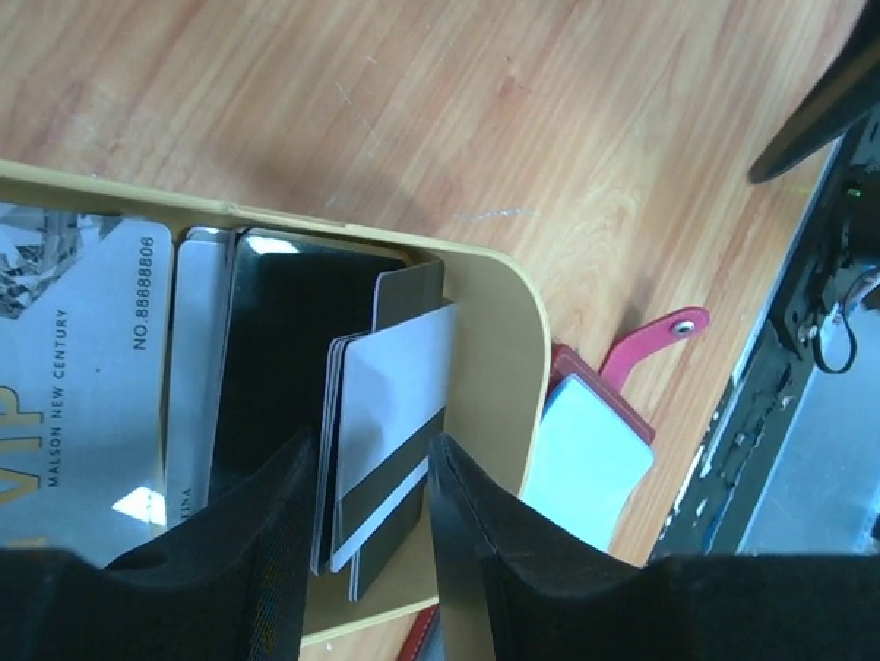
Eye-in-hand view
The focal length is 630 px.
### Report fingertip-to-silver VIP card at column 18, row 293 range. In centimetres, please.
8.1 centimetres

